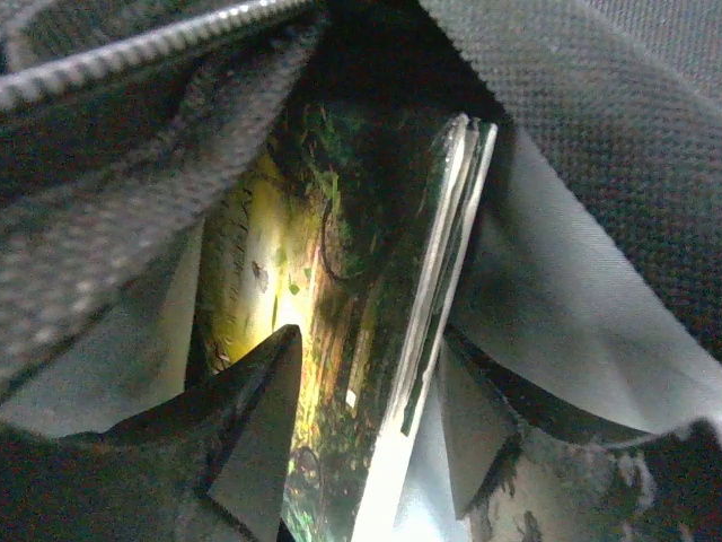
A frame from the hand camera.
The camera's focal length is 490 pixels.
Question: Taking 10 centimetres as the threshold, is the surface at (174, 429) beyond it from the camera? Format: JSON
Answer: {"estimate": false}

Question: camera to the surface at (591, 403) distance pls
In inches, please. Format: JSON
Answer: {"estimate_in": 4.9}

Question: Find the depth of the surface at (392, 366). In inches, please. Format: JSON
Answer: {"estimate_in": 5.1}

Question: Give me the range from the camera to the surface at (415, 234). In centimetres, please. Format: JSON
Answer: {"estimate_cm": 12.1}

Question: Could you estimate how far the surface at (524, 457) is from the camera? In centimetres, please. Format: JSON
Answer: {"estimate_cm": 6.8}

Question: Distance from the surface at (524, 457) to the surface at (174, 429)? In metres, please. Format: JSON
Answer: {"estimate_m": 0.052}

